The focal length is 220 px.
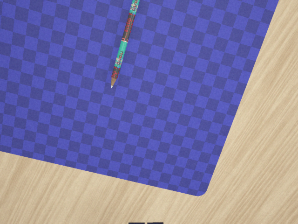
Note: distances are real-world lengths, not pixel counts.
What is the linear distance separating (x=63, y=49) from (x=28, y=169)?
19.8cm

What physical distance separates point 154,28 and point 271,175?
0.970 ft

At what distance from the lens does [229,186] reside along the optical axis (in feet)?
1.213

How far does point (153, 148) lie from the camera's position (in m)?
0.349

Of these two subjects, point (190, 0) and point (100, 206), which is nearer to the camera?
point (190, 0)

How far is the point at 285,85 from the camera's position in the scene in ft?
1.078

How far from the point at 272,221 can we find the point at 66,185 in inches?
14.02

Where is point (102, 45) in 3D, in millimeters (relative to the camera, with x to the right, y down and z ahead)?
(-64, -92, 309)

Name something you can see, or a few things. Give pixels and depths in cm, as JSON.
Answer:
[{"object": "pen", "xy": [124, 40], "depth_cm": 29.9}]

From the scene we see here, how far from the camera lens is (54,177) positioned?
1.177 feet

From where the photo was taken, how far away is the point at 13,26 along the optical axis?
0.300 m

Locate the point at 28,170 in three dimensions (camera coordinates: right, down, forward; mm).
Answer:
(-191, 92, 355)

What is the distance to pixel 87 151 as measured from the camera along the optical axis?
34.8 cm

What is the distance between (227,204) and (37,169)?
1.039 ft

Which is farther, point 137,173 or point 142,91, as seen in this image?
point 137,173

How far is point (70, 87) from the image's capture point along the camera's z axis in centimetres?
32.2

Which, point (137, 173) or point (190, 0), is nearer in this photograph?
point (190, 0)

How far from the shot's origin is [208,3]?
29.8cm
